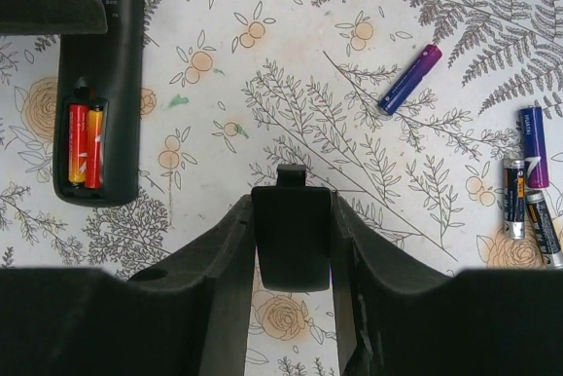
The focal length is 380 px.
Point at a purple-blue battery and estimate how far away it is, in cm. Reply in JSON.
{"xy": [430, 56], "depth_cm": 20.1}
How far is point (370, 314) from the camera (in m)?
0.07
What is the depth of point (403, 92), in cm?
20.3
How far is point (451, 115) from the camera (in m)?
0.21
